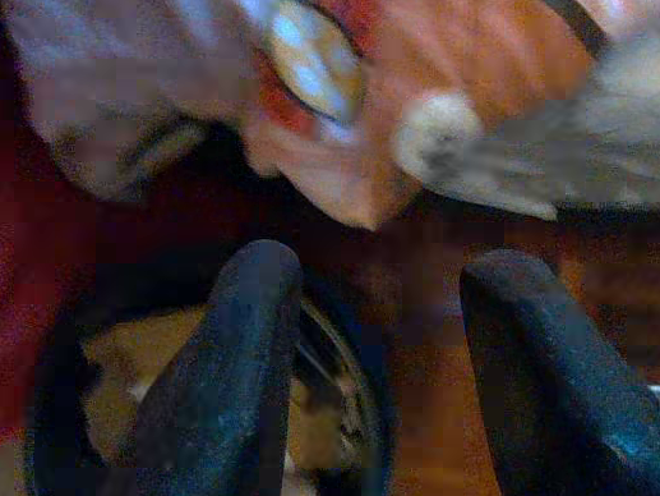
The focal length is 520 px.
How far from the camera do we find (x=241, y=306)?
0.075 metres

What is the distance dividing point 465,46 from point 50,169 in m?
0.315

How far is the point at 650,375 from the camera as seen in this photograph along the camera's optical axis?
0.636m

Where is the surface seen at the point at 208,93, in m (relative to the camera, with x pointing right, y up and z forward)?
(-0.079, 0.099, 0.332)

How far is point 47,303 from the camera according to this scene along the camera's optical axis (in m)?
0.419

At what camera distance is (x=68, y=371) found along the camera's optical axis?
0.452 metres

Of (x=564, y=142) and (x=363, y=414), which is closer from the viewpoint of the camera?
(x=564, y=142)

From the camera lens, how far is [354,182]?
0.300 metres

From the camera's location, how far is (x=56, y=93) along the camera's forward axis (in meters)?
0.341

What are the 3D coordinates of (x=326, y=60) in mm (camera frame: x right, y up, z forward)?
(-2, 98, 267)

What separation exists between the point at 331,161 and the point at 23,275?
259 millimetres

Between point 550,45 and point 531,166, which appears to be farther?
point 531,166

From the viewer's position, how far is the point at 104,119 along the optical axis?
37.2 centimetres

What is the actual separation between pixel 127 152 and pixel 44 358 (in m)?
0.184

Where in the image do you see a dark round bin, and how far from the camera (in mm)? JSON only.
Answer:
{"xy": [61, 449], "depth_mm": 458}

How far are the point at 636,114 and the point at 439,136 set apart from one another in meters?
0.131

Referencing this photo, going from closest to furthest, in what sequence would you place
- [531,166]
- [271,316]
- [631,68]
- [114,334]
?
1. [271,316]
2. [631,68]
3. [531,166]
4. [114,334]

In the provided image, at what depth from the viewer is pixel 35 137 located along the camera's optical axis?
0.371m
